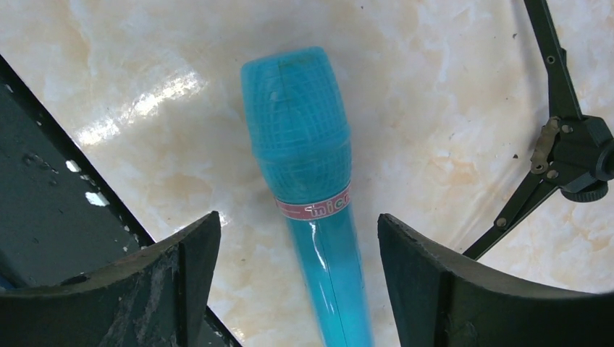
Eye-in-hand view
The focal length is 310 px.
the depth at the light blue microphone? Answer: 12.3 cm
